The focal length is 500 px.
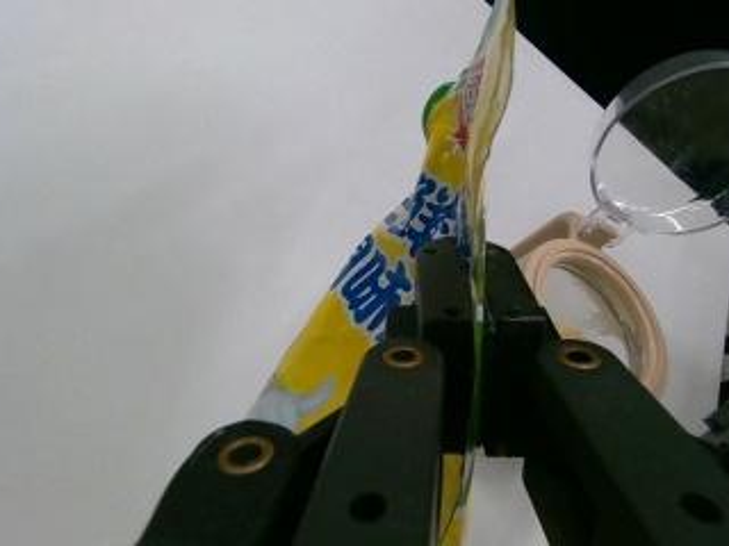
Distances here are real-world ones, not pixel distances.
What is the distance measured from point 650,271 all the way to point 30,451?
0.411m

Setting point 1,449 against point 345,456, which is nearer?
point 345,456

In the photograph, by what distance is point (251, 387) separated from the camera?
22.5cm

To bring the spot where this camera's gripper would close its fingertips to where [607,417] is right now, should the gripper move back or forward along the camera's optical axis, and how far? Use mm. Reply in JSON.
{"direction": "back", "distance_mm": 52}

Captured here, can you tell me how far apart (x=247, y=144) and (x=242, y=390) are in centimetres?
14.0

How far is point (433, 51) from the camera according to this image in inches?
15.85

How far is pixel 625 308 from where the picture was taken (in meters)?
0.221

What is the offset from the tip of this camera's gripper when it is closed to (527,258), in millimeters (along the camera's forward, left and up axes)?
(93, -48, 8)

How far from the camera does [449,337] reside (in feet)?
0.262

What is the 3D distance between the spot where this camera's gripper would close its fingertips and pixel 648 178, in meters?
0.145

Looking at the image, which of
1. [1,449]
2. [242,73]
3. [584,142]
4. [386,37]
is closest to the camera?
[1,449]

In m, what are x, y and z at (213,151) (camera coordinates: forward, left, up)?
(0.275, 0.081, 0.066)

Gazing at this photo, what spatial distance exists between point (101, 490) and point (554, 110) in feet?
1.421

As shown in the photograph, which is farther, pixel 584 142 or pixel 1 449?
pixel 584 142

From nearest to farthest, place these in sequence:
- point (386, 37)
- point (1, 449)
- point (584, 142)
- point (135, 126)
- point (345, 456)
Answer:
point (345, 456) < point (1, 449) < point (135, 126) < point (386, 37) < point (584, 142)

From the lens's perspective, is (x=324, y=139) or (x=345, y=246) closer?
(x=345, y=246)

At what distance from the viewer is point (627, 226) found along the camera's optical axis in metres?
0.213

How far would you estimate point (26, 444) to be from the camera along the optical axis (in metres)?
0.186

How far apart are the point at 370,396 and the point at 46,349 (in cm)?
18.5

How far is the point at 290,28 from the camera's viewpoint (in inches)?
13.62

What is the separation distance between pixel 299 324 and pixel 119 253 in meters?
0.086

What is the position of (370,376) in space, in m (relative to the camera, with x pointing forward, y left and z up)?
(0.069, -0.001, -0.014)

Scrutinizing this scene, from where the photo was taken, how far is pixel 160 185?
0.834 feet

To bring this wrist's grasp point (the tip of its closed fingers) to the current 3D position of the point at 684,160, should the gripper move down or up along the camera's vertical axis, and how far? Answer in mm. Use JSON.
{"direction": "up", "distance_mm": 50}

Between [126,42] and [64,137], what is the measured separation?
76 mm

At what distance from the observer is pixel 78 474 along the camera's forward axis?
187 mm

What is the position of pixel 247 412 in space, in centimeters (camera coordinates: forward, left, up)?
(21.9, 5.0, -6.1)
